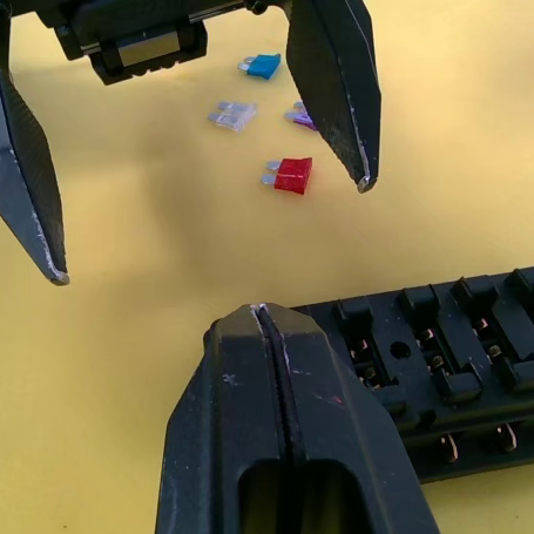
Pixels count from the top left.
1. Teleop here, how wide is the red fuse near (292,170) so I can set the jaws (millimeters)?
approximately 13 mm
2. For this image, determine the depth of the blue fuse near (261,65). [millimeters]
approximately 237 mm
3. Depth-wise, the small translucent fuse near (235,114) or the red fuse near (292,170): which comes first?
the red fuse
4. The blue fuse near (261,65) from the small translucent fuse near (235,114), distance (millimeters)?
approximately 37 mm
